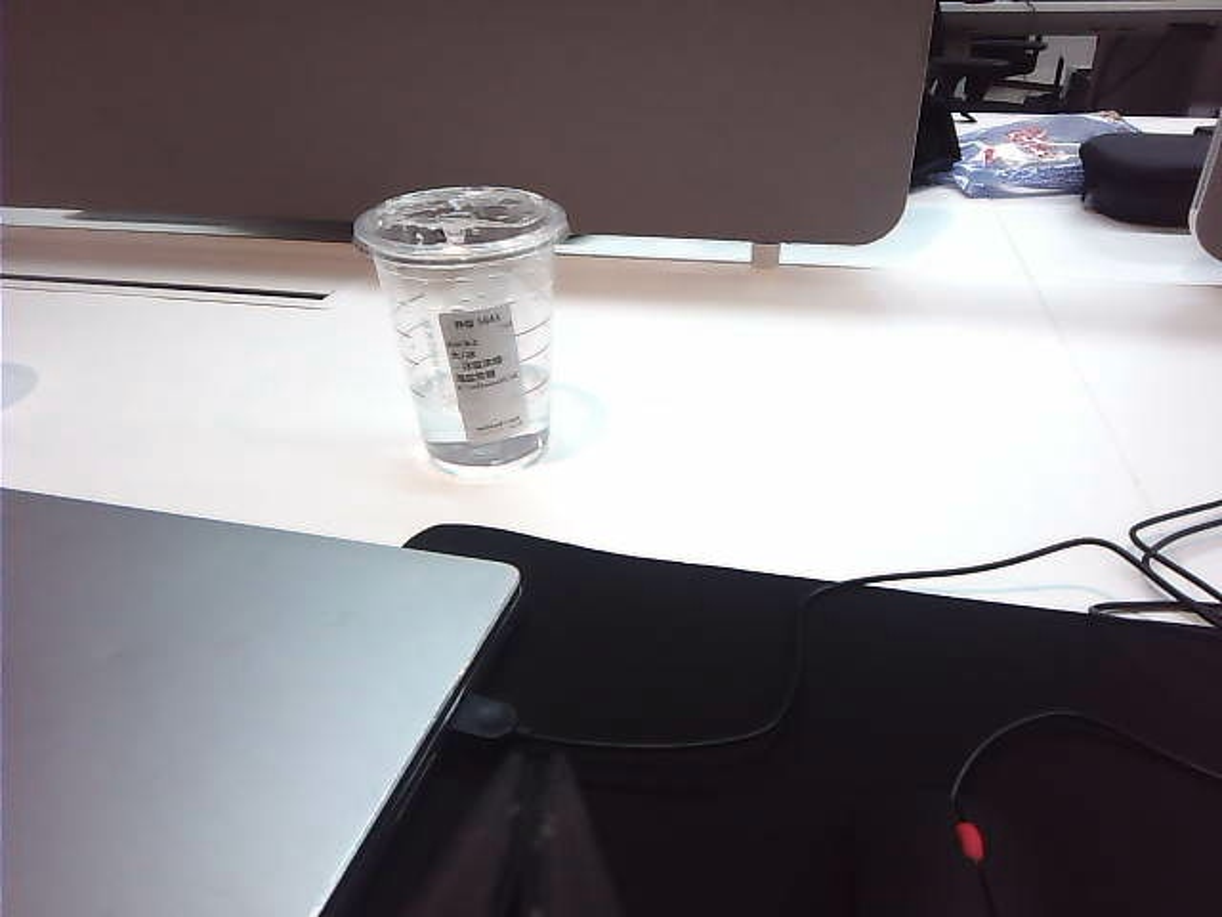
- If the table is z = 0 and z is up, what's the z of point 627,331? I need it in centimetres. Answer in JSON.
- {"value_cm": 0.0}
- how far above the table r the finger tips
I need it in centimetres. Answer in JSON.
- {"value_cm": 14.7}
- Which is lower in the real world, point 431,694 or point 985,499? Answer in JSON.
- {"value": "point 985,499"}
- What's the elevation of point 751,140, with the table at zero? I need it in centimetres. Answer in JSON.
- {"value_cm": 9.9}
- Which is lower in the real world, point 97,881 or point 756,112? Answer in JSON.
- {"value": "point 97,881"}
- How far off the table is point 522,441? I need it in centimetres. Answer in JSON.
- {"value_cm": 1.7}
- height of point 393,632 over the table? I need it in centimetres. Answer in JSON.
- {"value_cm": 2.4}
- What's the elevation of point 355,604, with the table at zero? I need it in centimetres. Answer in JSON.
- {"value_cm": 2.4}
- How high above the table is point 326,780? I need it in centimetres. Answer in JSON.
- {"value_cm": 2.4}
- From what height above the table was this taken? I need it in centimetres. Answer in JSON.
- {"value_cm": 22.8}
